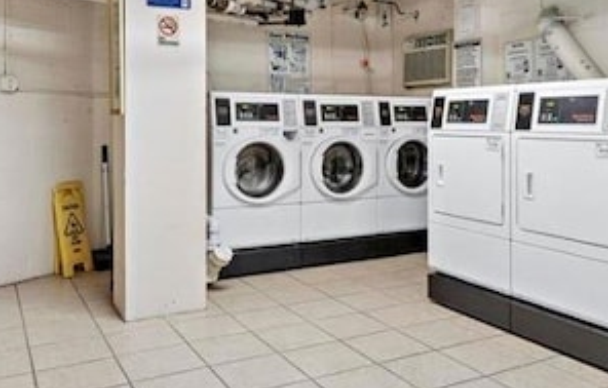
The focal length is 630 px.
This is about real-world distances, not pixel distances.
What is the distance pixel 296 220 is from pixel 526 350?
2.26 m

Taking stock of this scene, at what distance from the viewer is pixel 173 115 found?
4.02 metres

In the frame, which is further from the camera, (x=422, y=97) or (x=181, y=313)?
(x=422, y=97)

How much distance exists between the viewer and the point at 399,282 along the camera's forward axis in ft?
15.9

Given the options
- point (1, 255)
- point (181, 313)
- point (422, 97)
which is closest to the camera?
point (181, 313)

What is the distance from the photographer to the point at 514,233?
3.59 m

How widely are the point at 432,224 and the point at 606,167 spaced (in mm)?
1463

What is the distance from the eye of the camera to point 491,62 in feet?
17.1

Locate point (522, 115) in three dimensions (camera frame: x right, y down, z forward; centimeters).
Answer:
(125, -45, 349)

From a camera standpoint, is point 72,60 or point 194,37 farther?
point 72,60

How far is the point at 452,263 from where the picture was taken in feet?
13.5

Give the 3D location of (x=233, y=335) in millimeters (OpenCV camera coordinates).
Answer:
(-393, 799, 3759)

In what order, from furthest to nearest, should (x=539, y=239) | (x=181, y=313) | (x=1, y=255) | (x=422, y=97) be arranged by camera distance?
1. (x=422, y=97)
2. (x=1, y=255)
3. (x=181, y=313)
4. (x=539, y=239)

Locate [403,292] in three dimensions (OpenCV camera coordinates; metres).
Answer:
(0.73, 0.69, 4.56)

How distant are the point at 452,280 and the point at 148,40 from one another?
2.46 meters

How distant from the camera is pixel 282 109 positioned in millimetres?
5062

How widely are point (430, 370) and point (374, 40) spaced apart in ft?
14.7

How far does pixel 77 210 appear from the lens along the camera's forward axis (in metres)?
5.30

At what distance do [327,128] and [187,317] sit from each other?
1962 mm

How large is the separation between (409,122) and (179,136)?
7.83 ft

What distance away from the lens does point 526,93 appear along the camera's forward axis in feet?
11.4

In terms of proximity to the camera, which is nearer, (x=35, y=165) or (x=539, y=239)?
(x=539, y=239)

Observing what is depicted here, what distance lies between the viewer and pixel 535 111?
3403mm
